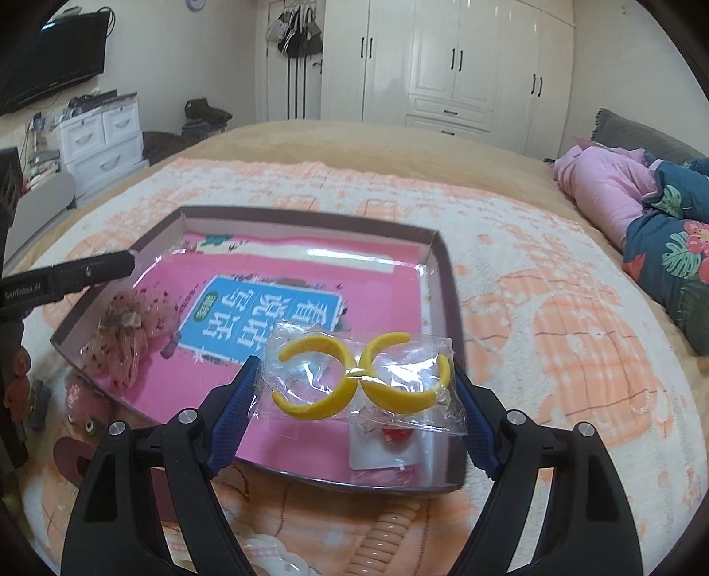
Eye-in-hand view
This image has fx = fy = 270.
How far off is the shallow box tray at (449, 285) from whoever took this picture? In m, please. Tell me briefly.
0.199 meters, roughly.
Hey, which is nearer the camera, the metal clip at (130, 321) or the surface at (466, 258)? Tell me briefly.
The nearer one is the metal clip at (130, 321).
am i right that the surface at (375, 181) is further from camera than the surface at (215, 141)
No
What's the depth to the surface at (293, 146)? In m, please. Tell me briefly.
The camera is 0.690 meters from the surface at (293, 146).
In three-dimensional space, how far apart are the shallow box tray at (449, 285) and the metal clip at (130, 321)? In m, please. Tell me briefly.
Close to 0.241 meters.
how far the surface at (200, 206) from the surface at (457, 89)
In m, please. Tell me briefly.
Looks like 2.522 meters.
